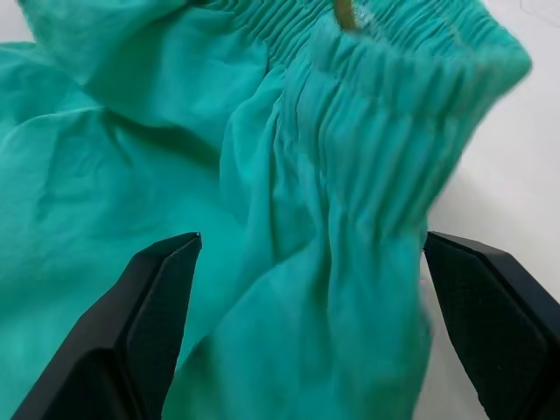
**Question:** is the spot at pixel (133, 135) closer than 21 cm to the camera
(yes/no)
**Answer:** yes

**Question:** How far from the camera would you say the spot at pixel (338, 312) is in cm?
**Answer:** about 7.7 cm

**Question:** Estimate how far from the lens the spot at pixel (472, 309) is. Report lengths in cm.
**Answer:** about 7.5 cm

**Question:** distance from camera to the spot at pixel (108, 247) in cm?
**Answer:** about 12.3 cm

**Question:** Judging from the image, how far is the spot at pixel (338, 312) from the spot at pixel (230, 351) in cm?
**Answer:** about 3.0 cm

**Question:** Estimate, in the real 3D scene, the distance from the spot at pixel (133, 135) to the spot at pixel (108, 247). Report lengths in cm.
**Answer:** about 4.9 cm

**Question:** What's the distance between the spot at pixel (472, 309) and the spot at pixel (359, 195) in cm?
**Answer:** about 3.6 cm

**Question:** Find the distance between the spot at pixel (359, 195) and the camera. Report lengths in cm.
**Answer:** about 7.4 cm

